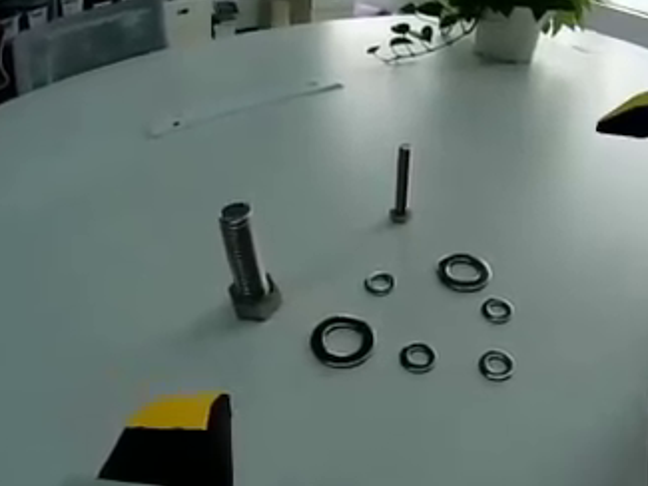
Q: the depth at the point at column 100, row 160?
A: 43.2 centimeters.
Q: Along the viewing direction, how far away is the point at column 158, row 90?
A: 63.8 centimeters.
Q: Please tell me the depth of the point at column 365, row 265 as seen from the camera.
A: 27.7 centimeters.
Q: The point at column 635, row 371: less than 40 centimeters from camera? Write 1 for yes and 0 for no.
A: 1
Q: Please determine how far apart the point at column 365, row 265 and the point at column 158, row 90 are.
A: 54.5 centimeters.
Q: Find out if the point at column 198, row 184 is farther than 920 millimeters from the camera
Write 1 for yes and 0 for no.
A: 0
